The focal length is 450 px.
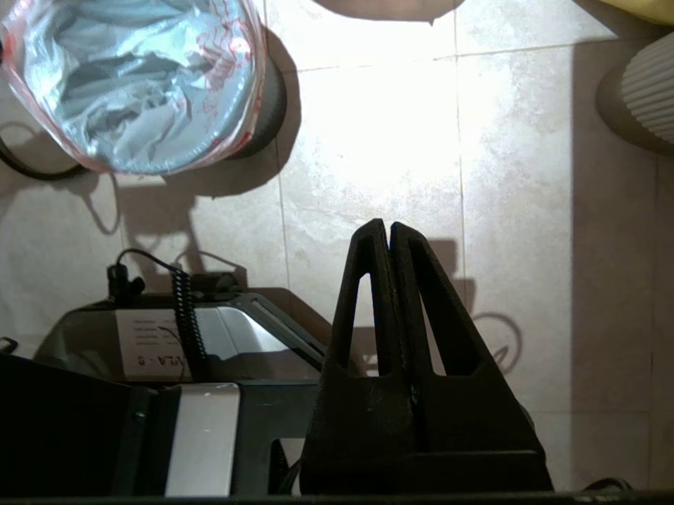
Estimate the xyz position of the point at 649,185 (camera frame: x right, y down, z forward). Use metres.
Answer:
(0.505, -0.108, 0.708)

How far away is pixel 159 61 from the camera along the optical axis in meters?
0.632

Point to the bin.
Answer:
(267, 104)

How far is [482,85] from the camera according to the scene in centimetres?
71.4

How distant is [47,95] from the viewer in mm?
536

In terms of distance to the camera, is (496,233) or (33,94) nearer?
(33,94)

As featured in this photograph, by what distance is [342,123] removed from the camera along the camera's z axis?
0.754 meters

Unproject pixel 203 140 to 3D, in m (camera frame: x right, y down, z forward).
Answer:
(-0.149, -0.126, 0.516)

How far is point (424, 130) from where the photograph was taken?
0.737 m

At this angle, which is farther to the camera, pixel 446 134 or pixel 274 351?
pixel 446 134

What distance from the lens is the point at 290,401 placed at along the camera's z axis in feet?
1.283

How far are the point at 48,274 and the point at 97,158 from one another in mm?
451

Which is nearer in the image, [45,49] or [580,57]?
[45,49]

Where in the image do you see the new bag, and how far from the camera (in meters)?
[133,84], 0.606 meters

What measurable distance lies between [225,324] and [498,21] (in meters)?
0.608

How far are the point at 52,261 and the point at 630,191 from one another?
1034 millimetres

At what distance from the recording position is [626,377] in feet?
2.381

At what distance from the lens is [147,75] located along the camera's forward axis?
624 millimetres

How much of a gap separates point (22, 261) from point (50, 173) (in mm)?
184
